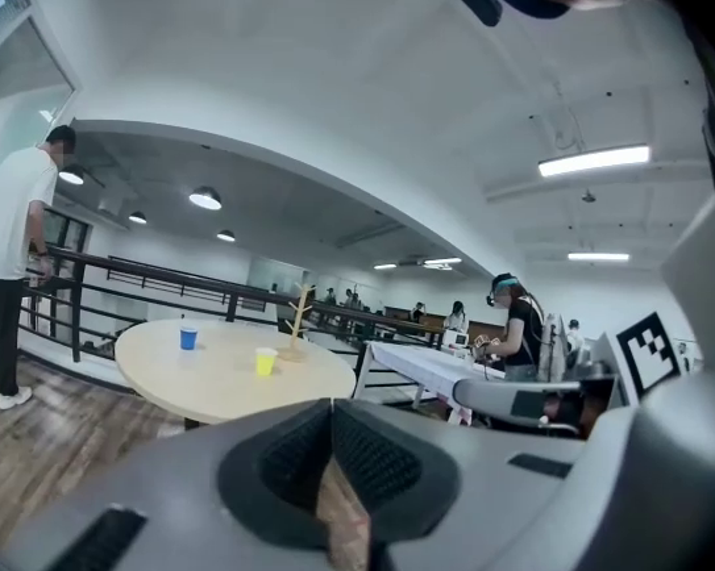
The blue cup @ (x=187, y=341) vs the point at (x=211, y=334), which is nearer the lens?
The blue cup @ (x=187, y=341).
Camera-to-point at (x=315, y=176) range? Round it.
Roughly 1.7 m.
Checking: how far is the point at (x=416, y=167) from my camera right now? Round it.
Roughly 2.3 m.
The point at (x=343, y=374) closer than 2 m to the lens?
Yes.
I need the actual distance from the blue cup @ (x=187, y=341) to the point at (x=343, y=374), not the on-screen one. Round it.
Roughly 0.6 m.
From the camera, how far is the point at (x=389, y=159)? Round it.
Roughly 2.1 m.
